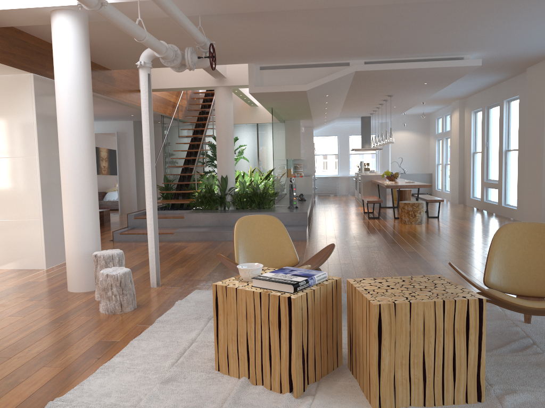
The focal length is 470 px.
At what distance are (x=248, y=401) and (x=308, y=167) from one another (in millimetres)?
12423

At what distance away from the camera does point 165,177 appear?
383 inches

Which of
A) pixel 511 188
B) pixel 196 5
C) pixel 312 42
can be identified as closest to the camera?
pixel 196 5

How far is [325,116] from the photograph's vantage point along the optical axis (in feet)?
40.6

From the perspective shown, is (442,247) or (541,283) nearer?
(541,283)

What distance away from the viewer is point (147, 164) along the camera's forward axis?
4.49m

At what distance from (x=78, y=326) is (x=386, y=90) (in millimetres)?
7296

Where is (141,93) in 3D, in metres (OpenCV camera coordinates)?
(-1.23, -1.04, 4.44)

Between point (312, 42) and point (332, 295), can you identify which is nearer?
point (332, 295)

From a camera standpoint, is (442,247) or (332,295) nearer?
(332,295)

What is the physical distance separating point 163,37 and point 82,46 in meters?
1.41

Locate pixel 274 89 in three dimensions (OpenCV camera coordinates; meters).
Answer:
(0.04, -1.74, 7.17)

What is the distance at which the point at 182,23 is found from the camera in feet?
13.0

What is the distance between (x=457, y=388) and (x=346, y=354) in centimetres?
76

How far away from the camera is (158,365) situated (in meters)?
2.79

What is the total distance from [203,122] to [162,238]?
4.12 meters

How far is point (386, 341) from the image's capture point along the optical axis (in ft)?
7.21

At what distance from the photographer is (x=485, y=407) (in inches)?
87.4

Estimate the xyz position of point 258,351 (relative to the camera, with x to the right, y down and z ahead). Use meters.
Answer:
(-0.07, 0.78, 2.47)

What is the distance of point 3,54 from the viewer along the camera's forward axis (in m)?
4.88

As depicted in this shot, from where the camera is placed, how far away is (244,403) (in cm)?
232

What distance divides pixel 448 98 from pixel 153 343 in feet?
35.4

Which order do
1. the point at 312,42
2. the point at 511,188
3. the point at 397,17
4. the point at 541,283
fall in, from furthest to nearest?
the point at 511,188 > the point at 312,42 > the point at 397,17 > the point at 541,283
